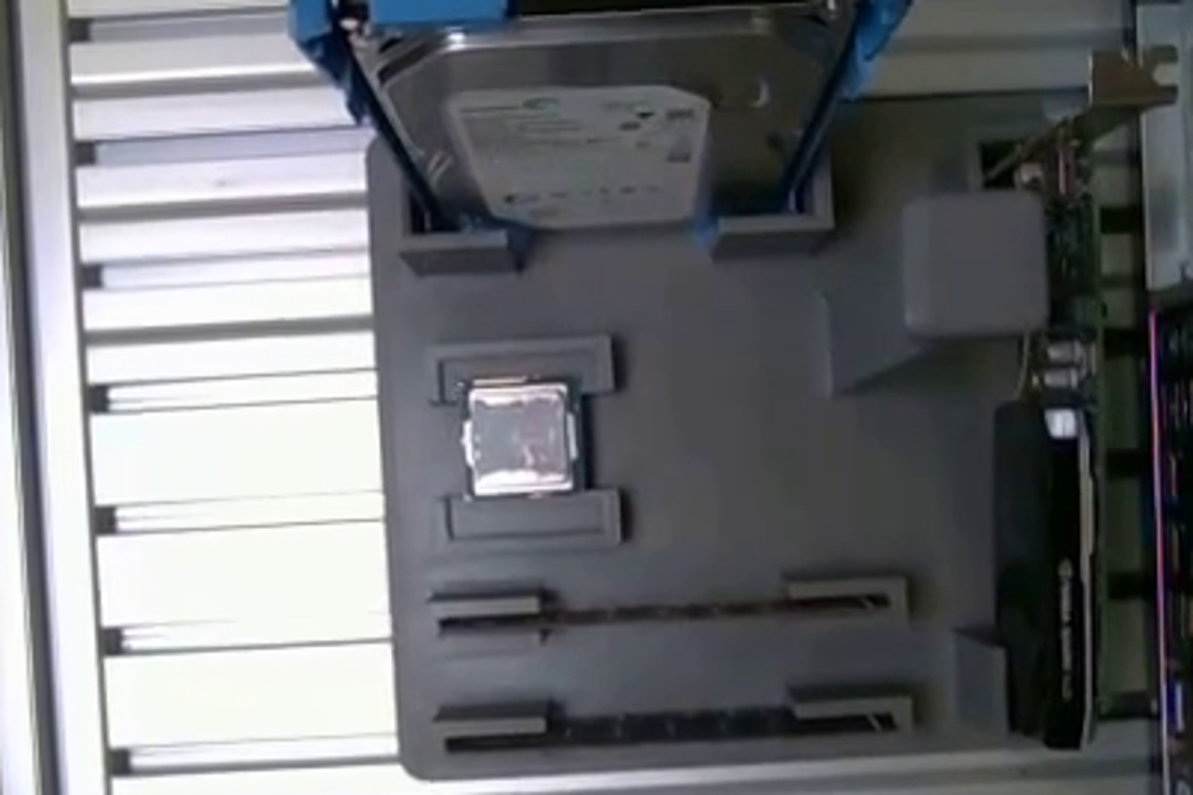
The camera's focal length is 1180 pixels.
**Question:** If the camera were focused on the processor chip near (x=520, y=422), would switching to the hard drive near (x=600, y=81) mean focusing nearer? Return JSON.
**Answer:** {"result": "yes"}

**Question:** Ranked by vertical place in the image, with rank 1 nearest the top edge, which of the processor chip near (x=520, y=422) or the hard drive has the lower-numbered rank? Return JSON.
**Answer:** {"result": "the hard drive"}

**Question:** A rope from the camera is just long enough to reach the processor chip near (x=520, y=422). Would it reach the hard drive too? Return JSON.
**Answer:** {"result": "yes"}

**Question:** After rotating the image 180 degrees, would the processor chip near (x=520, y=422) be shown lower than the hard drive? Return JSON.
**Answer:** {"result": "no"}

